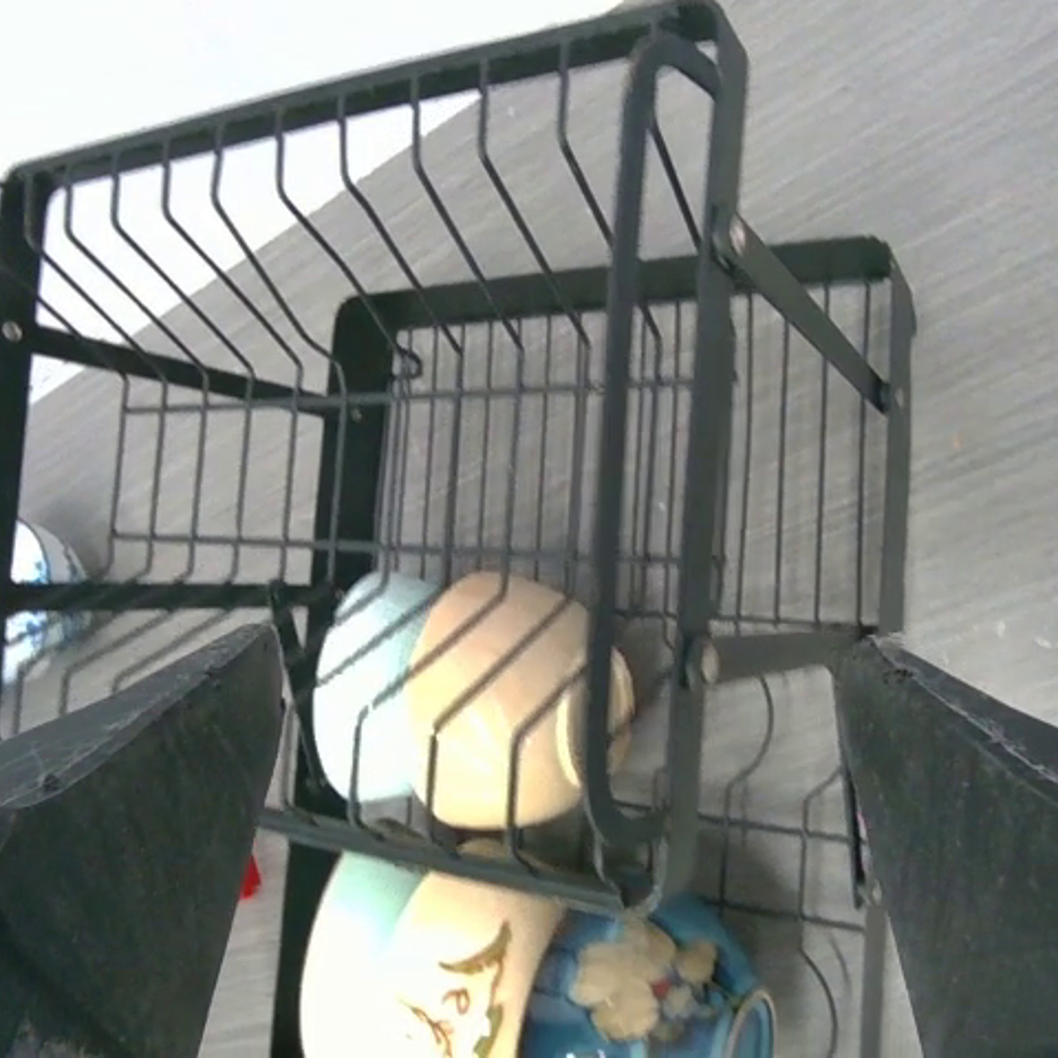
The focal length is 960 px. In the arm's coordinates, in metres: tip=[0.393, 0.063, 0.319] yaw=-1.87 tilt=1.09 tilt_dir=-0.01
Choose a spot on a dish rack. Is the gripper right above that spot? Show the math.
Dish rack: at (461, 373)
Where the gripper would land: (903, 671)
Error right in the picture ≈ -0.229 m
Error up in the picture ≈ 0.167 m
Picture right, in the arm's axes = (cos(yaw), sin(yaw)) = (cos(-1.87), sin(-1.87)) = (-0.295, -0.956)
Picture up, in the arm's axes = (-sin(yaw), cos(yaw)) = (0.956, -0.295)
Move = error right × picture right + error up × picture up = -0.229 × (-0.295, -0.956) + 0.167 × (0.956, -0.295) = (0.227, 0.170) m
Target = tip + move = (0.393, 0.063) + (0.227, 0.170) = (0.620, 0.233) m
Length of the move = √(0.227² + 0.170²) = 0.284 m
Lined up (within 0.02 m)? 0.284 ≥ 0.02, so no
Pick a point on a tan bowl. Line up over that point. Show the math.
Tan bowl: at (501, 655)
Where the gripper would land: (903, 671)
Error right in the picture ≈ -0.145 m
Error up in the picture ≈ 0.006 m
Picture right, in the arm's axes = (cos(yaw), sin(yaw)) = (cos(-1.87), sin(-1.87)) = (-0.295, -0.956)
Picture up, in the arm's axes = (-sin(yaw), cos(yaw)) = (0.956, -0.295)
Move = error right × picture right + error up × picture up = -0.145 × (-0.295, -0.956) + 0.006 × (0.956, -0.295) = (0.049, 0.137) m
Target = tip + move = (0.393, 0.063) + (0.049, 0.137) = (0.442, 0.200) m
Length of the move = √(0.049² + 0.137²) = 0.145 m
Lined up already (within 0.02 m)? 0.145 ≥ 0.02, so no
